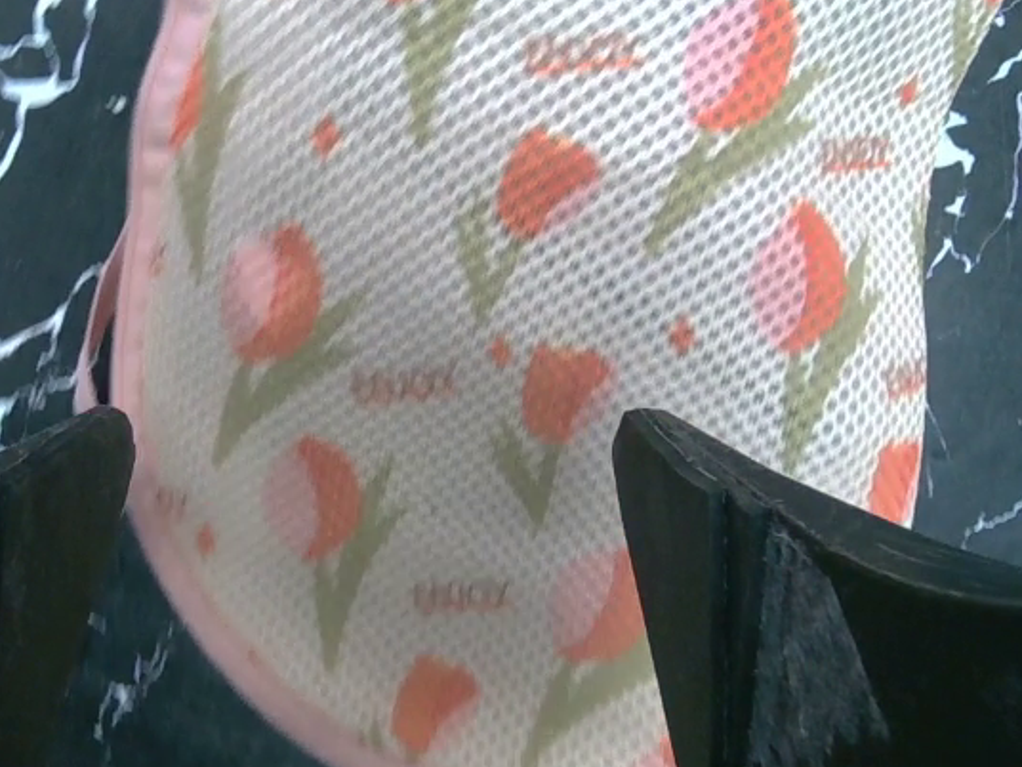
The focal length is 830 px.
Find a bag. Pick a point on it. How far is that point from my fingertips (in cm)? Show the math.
Where the fingertips would meet: pixel (370, 426), depth ≈ 14.9 cm
Bag: pixel (542, 103), depth ≈ 15.8 cm
Forward = object depth − fingertip depth = 15.8 − 14.9 = 0.9 cm
Right of the fingertips ≈ 3.2 cm
Down from the fingertips ≈ -6.0 cm
Distance = √(forward² + right² + down²) = √(0.9² + 3.2² + (-6.0)²) = 6.9 cm
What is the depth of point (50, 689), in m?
0.114
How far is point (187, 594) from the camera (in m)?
0.189
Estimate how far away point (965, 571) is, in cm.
7.4
